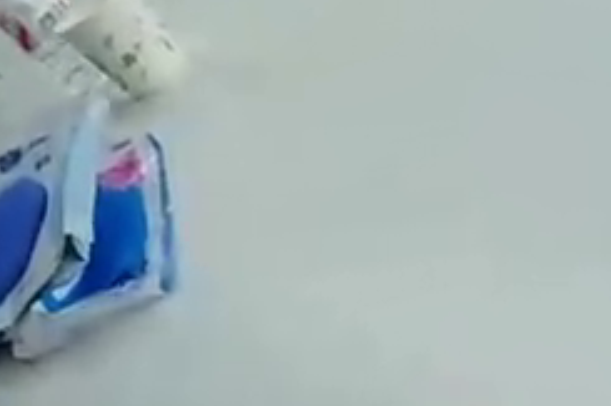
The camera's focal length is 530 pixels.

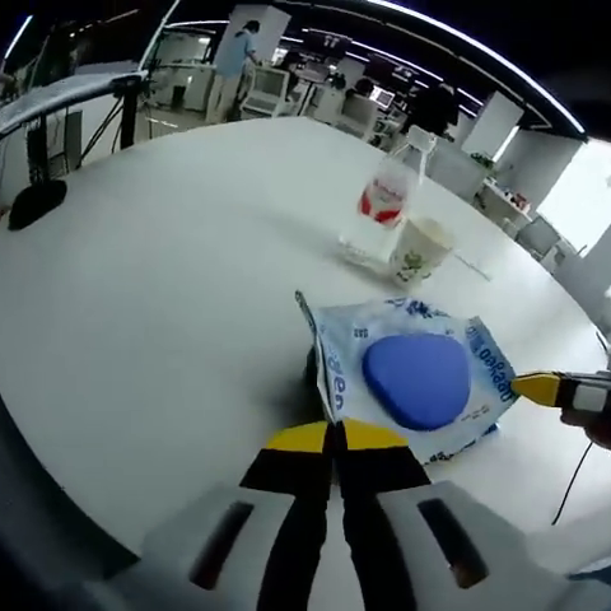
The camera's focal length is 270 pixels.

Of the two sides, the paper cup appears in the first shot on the left.
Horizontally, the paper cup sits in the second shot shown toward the right.
